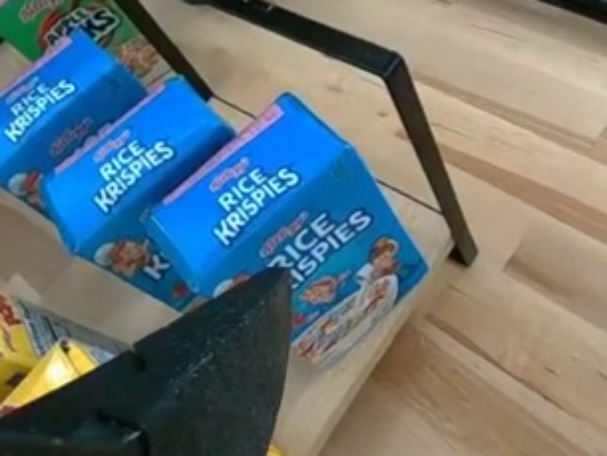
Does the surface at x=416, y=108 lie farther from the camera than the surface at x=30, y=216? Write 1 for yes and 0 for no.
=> 0
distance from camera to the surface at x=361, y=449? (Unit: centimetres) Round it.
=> about 35 centimeters
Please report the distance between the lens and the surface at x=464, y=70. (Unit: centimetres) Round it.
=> about 43 centimeters
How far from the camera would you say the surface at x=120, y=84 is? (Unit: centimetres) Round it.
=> about 30 centimeters
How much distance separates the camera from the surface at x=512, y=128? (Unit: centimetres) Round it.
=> about 39 centimeters
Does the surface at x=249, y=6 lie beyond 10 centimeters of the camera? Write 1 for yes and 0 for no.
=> 1
